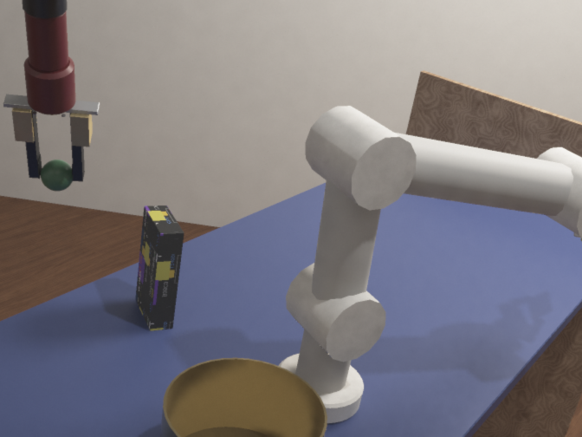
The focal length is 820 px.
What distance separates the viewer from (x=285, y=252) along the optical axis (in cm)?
161.4

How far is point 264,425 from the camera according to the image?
111.5cm

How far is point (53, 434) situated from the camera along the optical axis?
1.062 metres

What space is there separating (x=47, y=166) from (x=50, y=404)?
12.61 inches

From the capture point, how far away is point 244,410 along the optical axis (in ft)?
3.651

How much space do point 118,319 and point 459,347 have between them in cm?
57.7

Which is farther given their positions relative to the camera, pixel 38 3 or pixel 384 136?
pixel 384 136

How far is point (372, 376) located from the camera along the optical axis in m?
1.288

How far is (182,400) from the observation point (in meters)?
1.054

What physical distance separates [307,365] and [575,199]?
17.36 inches

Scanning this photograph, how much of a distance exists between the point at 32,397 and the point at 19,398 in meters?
0.017

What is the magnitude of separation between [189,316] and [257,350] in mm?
136

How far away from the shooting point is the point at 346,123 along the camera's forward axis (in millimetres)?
1024

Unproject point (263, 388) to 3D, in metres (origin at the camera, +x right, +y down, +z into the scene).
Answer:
(-0.036, 0.228, 1.095)

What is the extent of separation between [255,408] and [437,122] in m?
1.300

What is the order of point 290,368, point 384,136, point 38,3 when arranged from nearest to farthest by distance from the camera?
point 38,3, point 384,136, point 290,368

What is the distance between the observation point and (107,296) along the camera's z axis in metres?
1.374

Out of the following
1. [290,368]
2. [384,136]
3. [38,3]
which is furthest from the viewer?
[290,368]

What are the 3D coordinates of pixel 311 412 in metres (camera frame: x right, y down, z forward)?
(0.026, 0.248, 1.049)

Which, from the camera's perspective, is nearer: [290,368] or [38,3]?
[38,3]

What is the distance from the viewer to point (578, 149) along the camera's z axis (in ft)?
6.597

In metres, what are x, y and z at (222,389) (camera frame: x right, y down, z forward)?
(-0.092, 0.228, 1.093)
